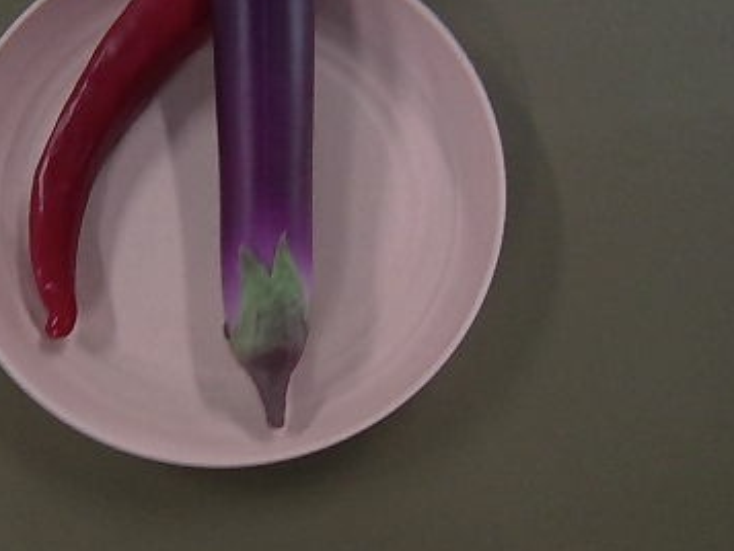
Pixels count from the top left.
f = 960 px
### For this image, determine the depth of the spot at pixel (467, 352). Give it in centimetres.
~41.0 centimetres.

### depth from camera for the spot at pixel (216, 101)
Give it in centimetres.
~39.1 centimetres.

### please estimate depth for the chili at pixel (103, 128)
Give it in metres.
~0.400 metres.

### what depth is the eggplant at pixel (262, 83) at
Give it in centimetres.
~37.9 centimetres.

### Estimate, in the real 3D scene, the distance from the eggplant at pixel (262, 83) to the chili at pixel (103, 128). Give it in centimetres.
~7.4 centimetres.

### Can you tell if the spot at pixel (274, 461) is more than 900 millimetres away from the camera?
No.

